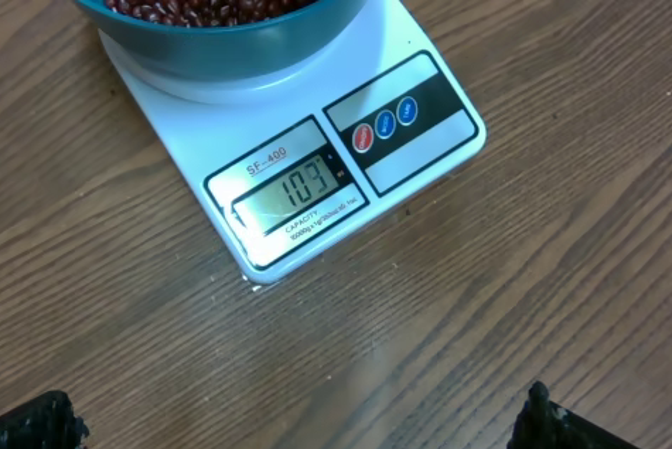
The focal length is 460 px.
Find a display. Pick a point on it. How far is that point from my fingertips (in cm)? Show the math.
Where the fingertips would meet: pixel (298, 419), depth ≈ 9.5 cm
Display: pixel (306, 183), depth ≈ 23.5 cm
Ahead = object depth - fingertip depth = 23.5 - 9.5 = 14.0 cm
Right of the fingertips ≈ 0.2 cm
Down from the fingertips ≈ -7.1 cm
Distance = sqrt(ahead^2 + right^2 + down^2) = sqrt(14.0^2 + 0.2^2 + (-7.1)^2) = 15.7 cm
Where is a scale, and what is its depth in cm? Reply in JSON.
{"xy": [306, 146], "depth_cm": 23.6}
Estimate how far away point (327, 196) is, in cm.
23.5
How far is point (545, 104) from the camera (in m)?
0.27
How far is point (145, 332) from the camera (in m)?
0.24
